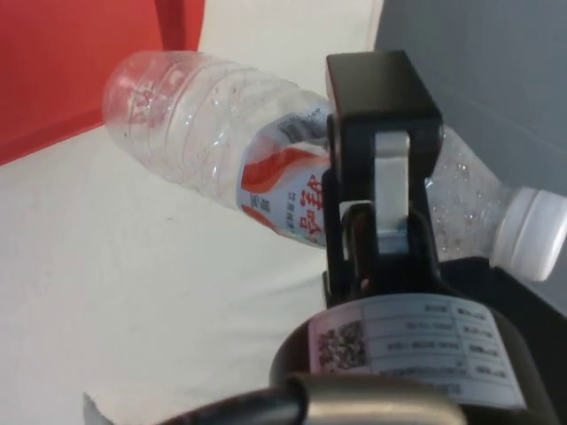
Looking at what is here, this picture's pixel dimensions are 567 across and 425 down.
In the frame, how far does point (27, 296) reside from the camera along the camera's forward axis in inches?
20.67

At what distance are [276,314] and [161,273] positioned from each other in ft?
0.908

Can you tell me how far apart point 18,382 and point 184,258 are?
0.219 metres

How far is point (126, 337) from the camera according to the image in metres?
0.655

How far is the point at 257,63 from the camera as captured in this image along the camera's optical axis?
20.92 inches

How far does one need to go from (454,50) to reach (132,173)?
1.004m

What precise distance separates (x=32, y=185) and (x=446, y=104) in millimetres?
1124

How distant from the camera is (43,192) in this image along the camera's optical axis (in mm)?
470

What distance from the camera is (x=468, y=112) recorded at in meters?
1.320

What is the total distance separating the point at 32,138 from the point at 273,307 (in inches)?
19.18

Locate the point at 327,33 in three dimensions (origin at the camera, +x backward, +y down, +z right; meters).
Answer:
(-0.565, -0.197, 0.044)

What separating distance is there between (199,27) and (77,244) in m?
0.240

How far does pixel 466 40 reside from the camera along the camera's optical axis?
1.244 m

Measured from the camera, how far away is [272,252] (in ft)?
2.439

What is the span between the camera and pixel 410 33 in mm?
1335

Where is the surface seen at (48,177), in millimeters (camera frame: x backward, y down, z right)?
(-464, -38, -203)

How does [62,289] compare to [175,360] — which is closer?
[62,289]

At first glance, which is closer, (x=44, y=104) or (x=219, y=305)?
(x=44, y=104)

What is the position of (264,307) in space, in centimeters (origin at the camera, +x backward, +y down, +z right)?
(-81.8, 13.0, -3.2)

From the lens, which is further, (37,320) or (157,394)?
(157,394)

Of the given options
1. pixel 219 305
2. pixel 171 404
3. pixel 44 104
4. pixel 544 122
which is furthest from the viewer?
pixel 544 122

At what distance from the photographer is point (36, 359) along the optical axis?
0.583 meters

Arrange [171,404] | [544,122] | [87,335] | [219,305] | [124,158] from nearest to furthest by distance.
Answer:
1. [124,158]
2. [87,335]
3. [219,305]
4. [171,404]
5. [544,122]
